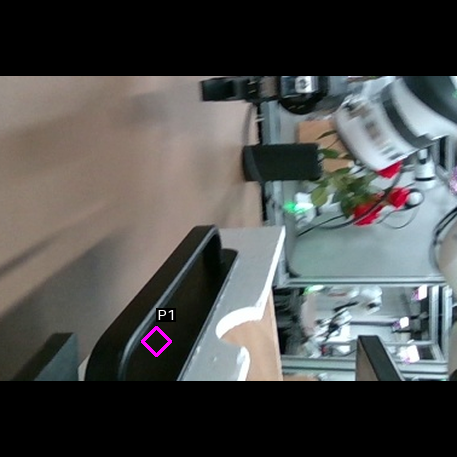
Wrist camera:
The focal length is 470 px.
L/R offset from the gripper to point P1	1.3 in left.
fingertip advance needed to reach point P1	2.0 in.
